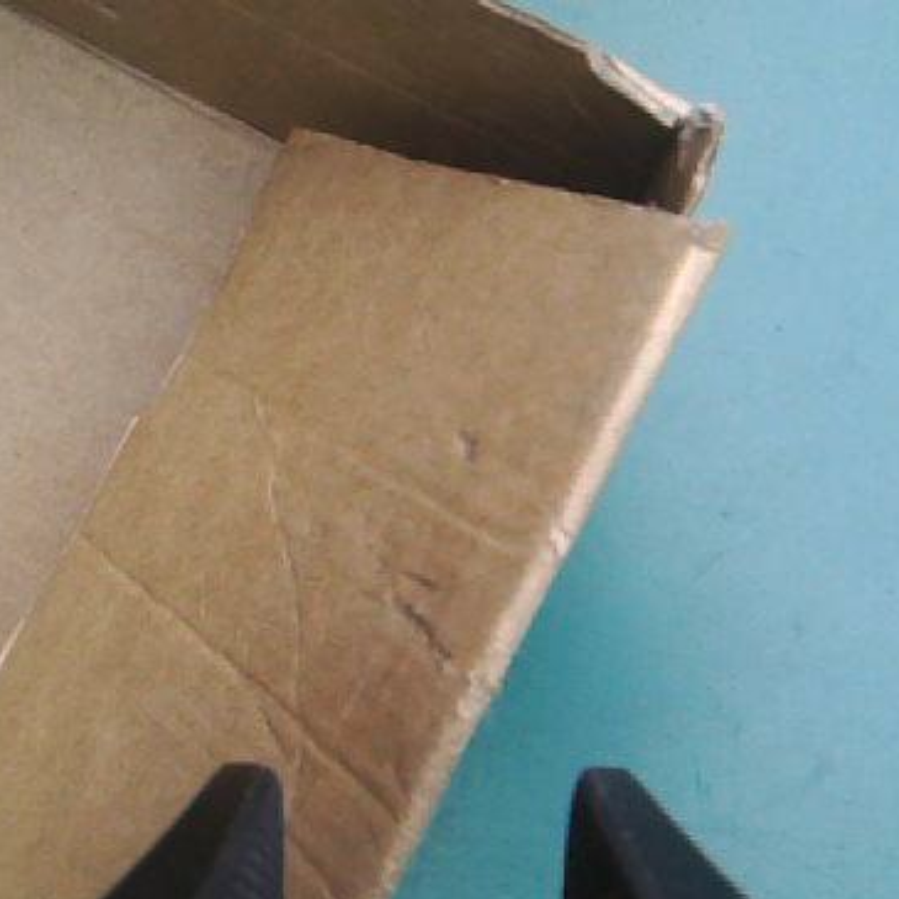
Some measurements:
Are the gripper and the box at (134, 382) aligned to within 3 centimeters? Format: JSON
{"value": false}
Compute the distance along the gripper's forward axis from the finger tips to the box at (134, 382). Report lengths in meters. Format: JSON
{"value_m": 0.144}
